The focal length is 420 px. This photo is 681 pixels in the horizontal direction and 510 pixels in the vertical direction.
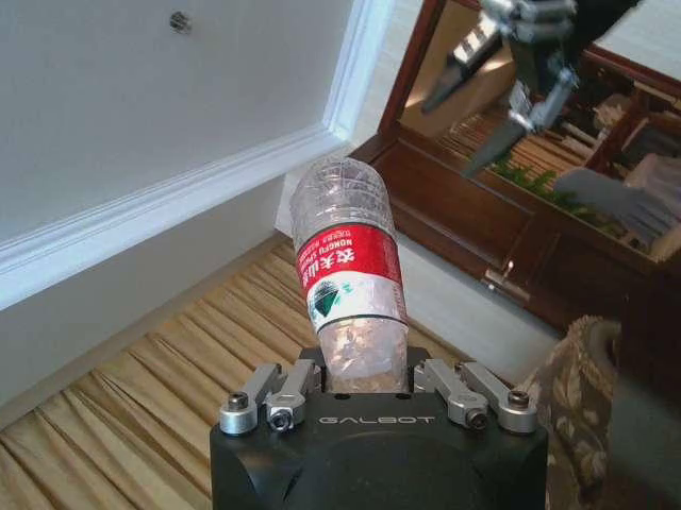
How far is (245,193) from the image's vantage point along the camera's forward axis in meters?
2.268

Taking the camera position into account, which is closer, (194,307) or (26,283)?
(26,283)

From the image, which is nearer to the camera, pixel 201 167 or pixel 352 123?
pixel 201 167

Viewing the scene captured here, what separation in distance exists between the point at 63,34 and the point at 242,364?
1.776 meters

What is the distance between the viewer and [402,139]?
2667 millimetres

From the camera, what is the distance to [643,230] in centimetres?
330.6

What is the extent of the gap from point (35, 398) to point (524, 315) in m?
2.348

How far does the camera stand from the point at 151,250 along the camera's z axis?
1886 millimetres

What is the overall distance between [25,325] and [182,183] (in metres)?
0.928

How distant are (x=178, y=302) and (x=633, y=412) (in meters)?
2.348

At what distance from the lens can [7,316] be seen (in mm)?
1444

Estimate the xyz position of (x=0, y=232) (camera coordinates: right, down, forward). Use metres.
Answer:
(-1.240, -0.104, 1.510)

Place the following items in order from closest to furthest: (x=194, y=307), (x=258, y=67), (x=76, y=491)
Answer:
(x=76, y=491) → (x=258, y=67) → (x=194, y=307)

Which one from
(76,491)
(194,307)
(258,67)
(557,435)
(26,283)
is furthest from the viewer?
(194,307)

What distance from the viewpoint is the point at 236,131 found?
7.528ft

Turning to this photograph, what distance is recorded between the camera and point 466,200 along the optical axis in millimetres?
2419

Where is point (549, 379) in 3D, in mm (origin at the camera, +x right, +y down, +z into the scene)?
(613, 353, 1231)

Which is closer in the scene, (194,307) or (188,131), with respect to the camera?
(188,131)

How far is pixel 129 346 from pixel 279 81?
5.613 ft

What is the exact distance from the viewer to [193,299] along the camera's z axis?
2.615 m

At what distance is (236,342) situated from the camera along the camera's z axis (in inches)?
100.39

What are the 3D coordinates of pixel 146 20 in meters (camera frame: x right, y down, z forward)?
(-0.703, -0.865, 1.492)

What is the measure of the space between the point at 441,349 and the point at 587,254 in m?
1.111
